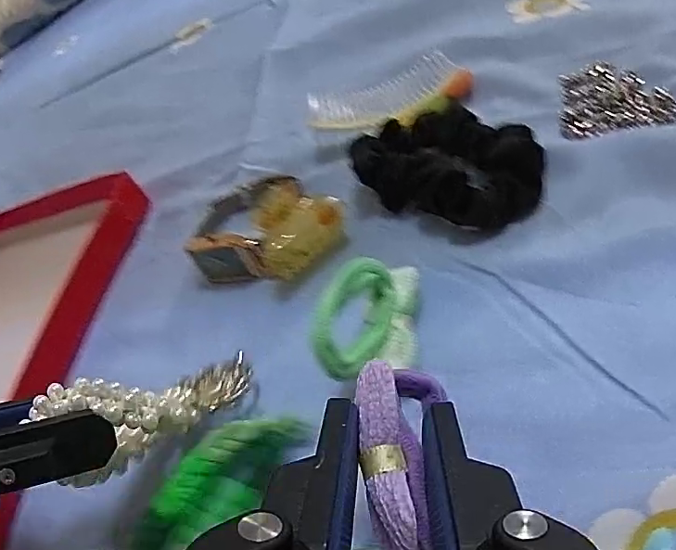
Looking through the camera, the point at (492, 18) is about 30.5 cm away.
From the viewpoint of this photo, the point at (413, 45) is 31.9 cm away.
From the viewpoint of this photo, the point at (604, 31) is 25.9 cm away.
In camera coordinates, the point at (155, 364) has a depth of 24.7 cm.
When the point at (52, 443) and the point at (388, 238) are compared by distance to the camera, the closer is the point at (52, 443).
The distance from the camera to the point at (144, 323) is 26.9 cm.
